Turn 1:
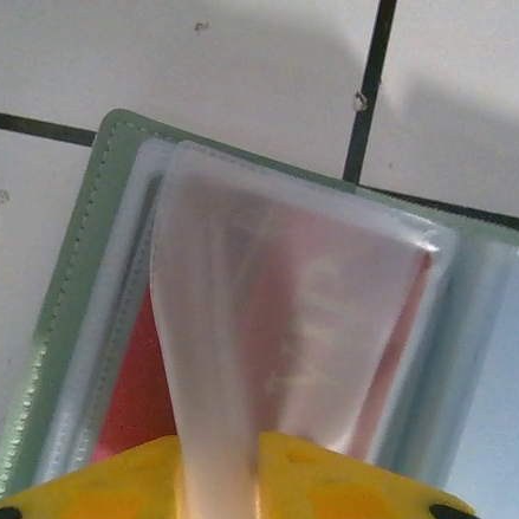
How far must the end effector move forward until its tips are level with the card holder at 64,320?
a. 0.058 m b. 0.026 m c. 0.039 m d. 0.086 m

b.

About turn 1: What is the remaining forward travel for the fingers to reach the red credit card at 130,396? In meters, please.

0.016 m

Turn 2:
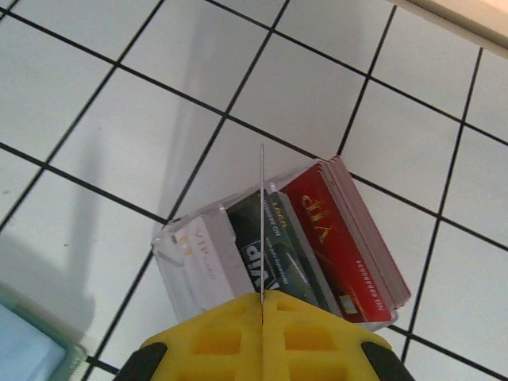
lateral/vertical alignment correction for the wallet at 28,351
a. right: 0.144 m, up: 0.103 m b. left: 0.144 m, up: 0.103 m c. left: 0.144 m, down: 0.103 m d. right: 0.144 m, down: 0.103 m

c.

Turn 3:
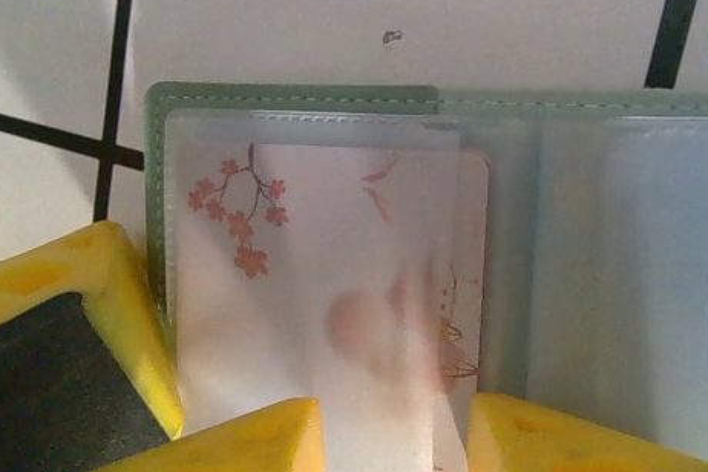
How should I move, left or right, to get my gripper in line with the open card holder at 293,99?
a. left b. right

a.

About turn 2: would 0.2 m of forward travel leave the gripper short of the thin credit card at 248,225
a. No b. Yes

a.

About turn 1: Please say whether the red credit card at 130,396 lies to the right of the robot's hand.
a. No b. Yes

a.

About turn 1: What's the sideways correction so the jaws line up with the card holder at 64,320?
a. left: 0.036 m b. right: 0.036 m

a.

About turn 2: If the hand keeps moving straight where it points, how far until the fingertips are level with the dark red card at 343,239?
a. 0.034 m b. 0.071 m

b.

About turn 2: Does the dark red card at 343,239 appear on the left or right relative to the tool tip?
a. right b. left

a.

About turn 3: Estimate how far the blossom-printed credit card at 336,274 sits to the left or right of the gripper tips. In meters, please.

Left: 0.010 m

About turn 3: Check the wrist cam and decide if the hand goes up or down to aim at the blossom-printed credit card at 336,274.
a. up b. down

a.

